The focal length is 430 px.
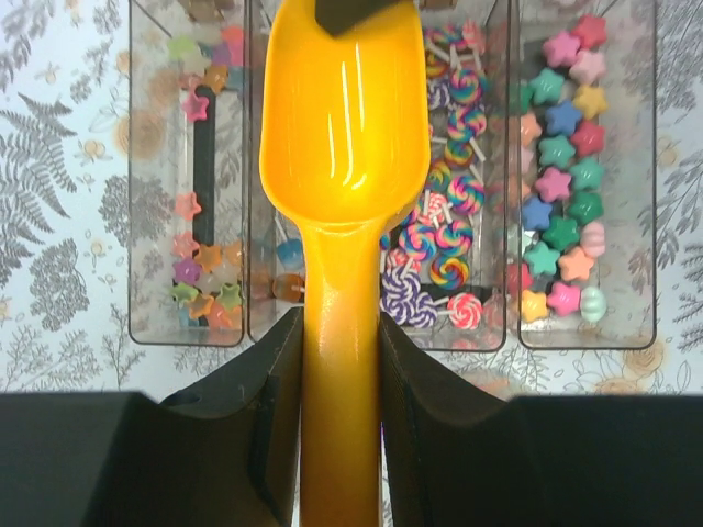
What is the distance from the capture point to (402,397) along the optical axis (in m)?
0.080

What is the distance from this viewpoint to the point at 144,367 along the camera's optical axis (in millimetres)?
339

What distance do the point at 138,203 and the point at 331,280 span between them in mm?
272

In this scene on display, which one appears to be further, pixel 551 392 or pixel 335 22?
pixel 551 392

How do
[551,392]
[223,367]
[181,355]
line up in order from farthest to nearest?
[181,355], [551,392], [223,367]

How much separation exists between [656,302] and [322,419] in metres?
0.271

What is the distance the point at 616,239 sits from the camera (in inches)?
11.82

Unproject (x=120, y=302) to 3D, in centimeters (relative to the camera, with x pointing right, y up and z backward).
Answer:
(-17.7, -2.8, -34.1)

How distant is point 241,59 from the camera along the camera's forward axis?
32.1 centimetres

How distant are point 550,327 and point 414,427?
28.0cm

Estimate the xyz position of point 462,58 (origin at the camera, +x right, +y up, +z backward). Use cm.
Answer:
(8.4, 14.6, -29.8)

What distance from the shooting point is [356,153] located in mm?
160

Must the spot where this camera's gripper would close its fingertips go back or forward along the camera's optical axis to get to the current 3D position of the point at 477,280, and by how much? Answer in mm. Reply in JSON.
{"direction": "forward", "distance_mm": 162}

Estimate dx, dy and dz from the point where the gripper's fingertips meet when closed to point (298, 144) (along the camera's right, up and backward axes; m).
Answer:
(-0.015, 0.063, -0.008)

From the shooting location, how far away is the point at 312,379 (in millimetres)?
119

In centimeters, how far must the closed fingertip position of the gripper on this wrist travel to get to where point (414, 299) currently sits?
16.8

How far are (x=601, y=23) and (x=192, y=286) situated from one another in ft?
1.117

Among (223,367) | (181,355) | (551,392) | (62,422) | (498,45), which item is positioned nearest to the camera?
(62,422)

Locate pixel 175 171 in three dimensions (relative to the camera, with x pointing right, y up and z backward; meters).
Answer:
(-0.131, 0.075, -0.334)

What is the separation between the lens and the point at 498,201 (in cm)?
29.9

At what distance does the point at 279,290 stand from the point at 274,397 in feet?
0.787

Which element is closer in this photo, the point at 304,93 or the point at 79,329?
the point at 304,93

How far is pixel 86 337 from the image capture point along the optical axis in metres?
0.343

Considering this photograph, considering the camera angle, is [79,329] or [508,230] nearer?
[508,230]

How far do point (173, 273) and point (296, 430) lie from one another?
0.835 feet

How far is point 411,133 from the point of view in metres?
0.150

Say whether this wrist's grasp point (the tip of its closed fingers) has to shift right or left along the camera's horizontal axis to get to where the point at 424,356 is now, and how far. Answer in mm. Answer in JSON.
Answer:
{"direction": "right", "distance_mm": 20}
